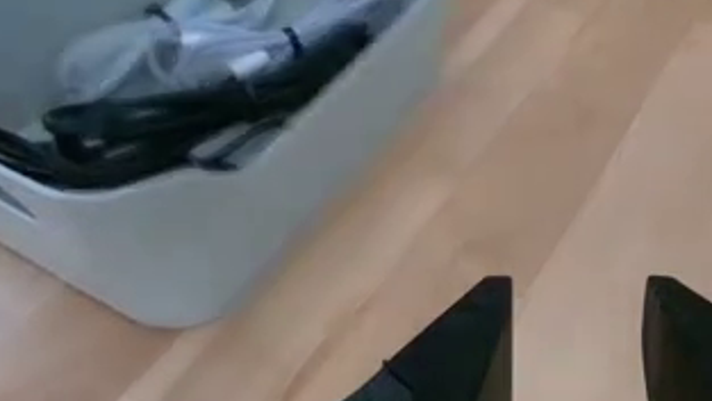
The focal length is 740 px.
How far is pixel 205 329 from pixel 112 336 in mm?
31

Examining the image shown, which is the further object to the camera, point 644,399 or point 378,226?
point 378,226

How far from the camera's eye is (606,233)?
292mm

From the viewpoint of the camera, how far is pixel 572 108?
0.342 m

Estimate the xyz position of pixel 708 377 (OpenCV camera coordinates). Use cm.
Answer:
(3.6, 1.8, 6.9)

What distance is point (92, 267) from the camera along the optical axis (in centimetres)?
25.3

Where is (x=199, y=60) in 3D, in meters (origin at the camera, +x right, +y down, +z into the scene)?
(-0.068, -0.063, 0.348)

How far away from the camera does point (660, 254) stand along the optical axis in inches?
11.15

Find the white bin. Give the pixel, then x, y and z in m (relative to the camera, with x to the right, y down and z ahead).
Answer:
(308, 112), at (-0.015, -0.030, 0.259)

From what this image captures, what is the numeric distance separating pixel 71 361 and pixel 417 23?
0.579 feet

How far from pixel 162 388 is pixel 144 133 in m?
0.093

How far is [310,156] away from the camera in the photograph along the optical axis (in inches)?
10.68

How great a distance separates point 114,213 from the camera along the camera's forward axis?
21.6 cm

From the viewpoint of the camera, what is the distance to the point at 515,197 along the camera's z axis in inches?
12.13

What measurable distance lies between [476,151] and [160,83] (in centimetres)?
14.2

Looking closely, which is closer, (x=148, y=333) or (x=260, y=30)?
(x=148, y=333)

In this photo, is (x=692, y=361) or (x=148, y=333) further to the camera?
(x=148, y=333)

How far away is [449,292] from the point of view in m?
0.280
